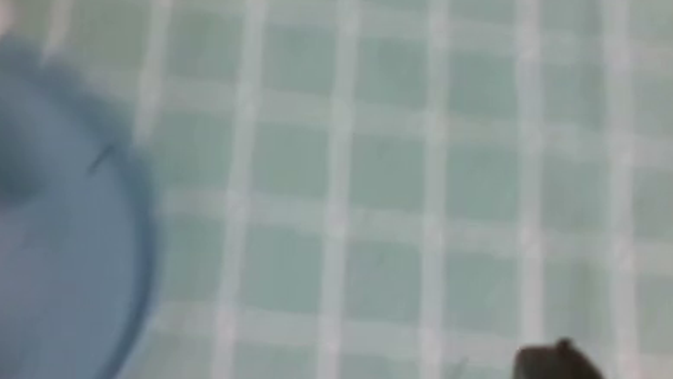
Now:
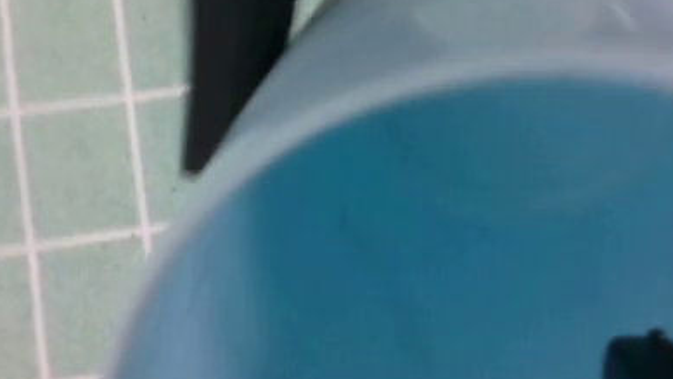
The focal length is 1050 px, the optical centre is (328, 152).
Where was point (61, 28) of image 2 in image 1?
[285, 150]
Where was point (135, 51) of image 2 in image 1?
[344, 185]
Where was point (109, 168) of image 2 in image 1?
[301, 281]
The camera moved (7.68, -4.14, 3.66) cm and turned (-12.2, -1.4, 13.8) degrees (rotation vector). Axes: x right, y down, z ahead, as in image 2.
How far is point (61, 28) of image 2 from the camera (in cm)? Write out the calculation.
Match in image 1: (285, 150)
Lens distortion: small
Without the rotation = (285, 150) rotated by (12.2, 1.4, -13.8) degrees = (283, -67)
Disparity in x = 283 - 61 = 222 px
Pixels from centre = 283 - 328 = -45 px
Depth = (focal length * move right - pixels from centre * move ahead) / disparity = (1050 * 7.68 - (-45) * 3.66) / 222 = (8064 - (-164.7)) / 222 = 8228.7 / 222 = 37.1 cm
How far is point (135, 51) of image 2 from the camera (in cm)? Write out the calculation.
Match in image 1: (344, 185)
Lens distortion: small
Without the rotation = (344, 185) rotated by (12.2, 1.4, -13.8) degrees = (350, -47)
Disparity in x = 350 - 135 = 215 px
Pixels from centre = 350 - 328 = 22 px
Depth = (focal length * move right - pixels from centre * move ahead) / disparity = (1050 * 7.68 - 22 * 3.66) / 215 = (8064 - 80.52) / 215 = 7983.48 / 215 = 37.1 cm
